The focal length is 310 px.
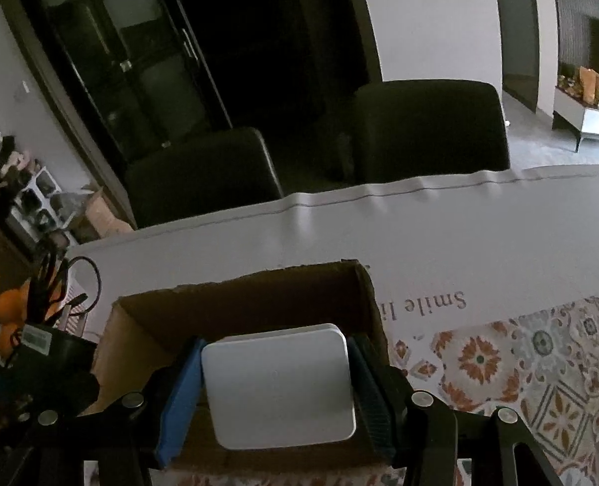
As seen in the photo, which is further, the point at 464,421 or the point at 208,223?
the point at 208,223

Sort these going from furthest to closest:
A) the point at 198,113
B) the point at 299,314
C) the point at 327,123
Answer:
the point at 327,123 → the point at 198,113 → the point at 299,314

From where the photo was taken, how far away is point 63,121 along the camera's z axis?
3.829 feet

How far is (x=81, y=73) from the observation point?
109.3 centimetres

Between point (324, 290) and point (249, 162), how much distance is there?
41.4cm

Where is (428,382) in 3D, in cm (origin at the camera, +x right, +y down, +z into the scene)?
(13.8, 14.4, 27.8)

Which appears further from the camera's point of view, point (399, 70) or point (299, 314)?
point (399, 70)

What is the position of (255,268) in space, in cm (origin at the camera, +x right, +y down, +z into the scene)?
(-6.5, 3.8, 45.1)

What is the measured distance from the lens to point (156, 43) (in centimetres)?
106.3

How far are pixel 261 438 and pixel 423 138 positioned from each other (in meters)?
0.675

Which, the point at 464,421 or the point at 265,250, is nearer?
the point at 464,421

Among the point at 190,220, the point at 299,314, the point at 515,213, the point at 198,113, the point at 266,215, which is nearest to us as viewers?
the point at 299,314

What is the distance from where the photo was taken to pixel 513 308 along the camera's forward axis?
30.4 centimetres

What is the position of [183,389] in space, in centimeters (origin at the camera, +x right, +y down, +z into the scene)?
(-3.5, 4.4, 8.0)

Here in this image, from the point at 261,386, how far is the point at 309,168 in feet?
5.273

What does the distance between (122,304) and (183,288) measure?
0.075 meters

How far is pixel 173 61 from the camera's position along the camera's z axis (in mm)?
1135

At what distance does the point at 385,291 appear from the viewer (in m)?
0.373

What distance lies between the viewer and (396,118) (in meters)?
0.617

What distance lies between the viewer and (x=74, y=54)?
100.8cm

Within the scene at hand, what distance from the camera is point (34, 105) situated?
3.481 ft

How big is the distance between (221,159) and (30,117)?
152.8cm

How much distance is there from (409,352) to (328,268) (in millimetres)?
166
